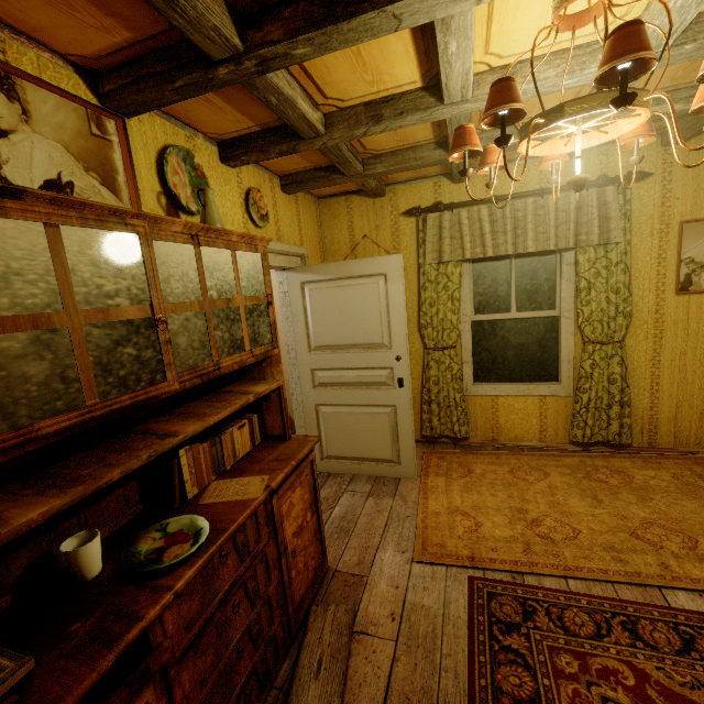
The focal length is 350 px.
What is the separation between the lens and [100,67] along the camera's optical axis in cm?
155

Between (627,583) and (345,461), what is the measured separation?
2.27 meters

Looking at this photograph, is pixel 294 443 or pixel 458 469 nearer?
pixel 294 443

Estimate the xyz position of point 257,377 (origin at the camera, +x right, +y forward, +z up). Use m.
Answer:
(-0.60, 2.23, -0.16)

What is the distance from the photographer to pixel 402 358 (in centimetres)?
318

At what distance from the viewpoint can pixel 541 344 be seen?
368 centimetres

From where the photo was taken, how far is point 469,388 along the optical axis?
3.89 m

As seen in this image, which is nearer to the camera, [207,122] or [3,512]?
[3,512]

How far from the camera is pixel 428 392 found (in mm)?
3924

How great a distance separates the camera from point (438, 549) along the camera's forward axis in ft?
8.12

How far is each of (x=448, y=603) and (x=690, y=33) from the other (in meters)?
3.11

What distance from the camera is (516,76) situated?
182 cm

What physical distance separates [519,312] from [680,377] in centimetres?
152

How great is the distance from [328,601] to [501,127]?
2606 mm

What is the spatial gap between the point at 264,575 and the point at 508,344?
318 cm

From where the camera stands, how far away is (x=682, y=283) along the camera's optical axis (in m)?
3.14

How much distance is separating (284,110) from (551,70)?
137 centimetres

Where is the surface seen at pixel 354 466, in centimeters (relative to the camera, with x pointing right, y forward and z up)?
(3, 354, -116)

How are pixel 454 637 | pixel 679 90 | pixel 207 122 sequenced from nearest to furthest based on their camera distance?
1. pixel 454 637
2. pixel 207 122
3. pixel 679 90

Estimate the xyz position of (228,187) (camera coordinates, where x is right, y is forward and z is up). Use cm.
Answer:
(-87, 248, 116)

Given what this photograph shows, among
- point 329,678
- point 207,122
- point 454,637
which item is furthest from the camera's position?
point 207,122

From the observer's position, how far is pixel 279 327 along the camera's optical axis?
446 centimetres

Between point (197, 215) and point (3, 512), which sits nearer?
point (3, 512)
